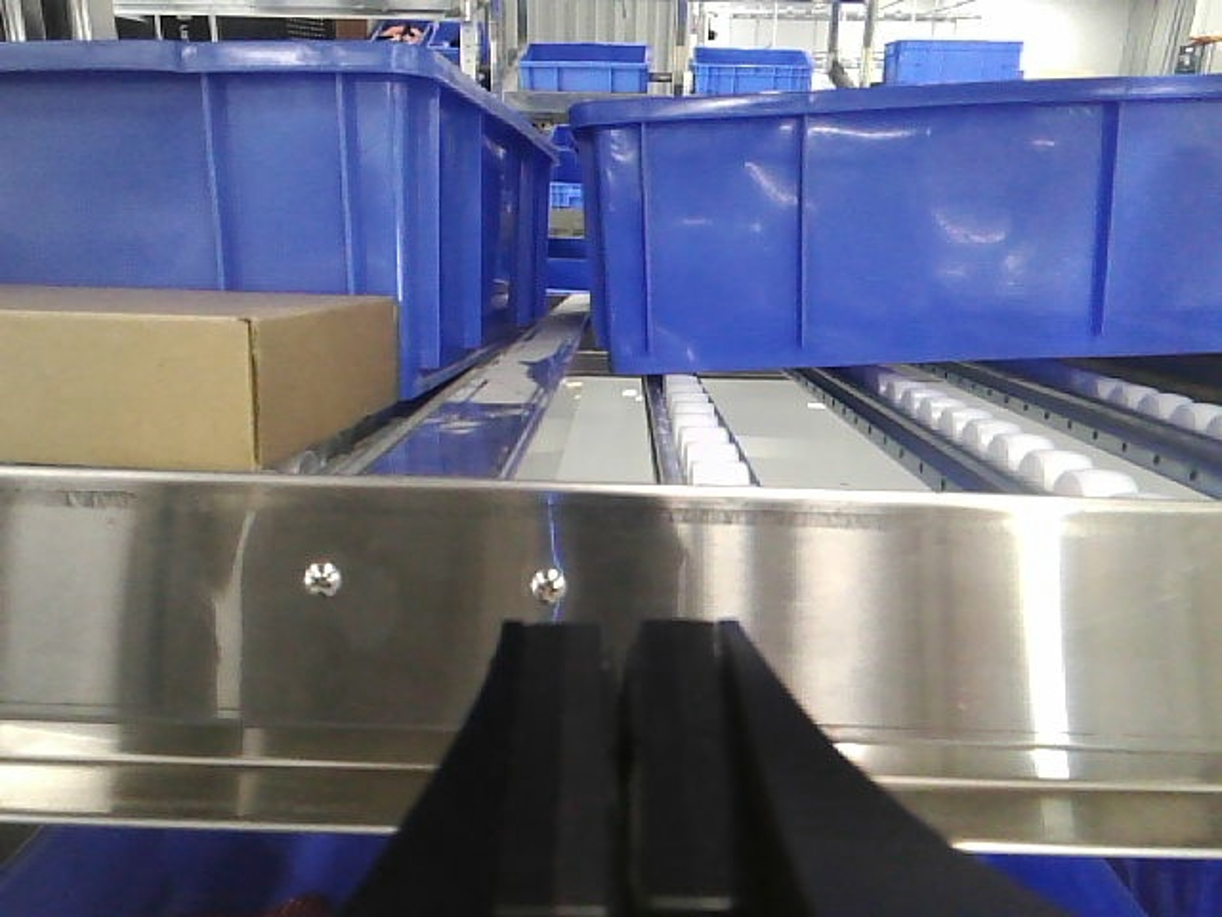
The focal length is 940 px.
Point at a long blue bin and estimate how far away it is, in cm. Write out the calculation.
Position in the image: (982, 220)
Opposite edges: (895, 88), (906, 359)
Apparent size = sqrt((906 - 895)**2 + (359 - 88)**2) = 271 px
True size ~ 16.6 cm
Depth = focal length * true size / apparent size = 940 * 16.6 / 271 = 57.6 cm
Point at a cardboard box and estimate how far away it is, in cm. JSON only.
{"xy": [180, 381], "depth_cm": 32.5}
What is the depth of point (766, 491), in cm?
24.0
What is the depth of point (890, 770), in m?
0.25
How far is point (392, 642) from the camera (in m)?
0.24
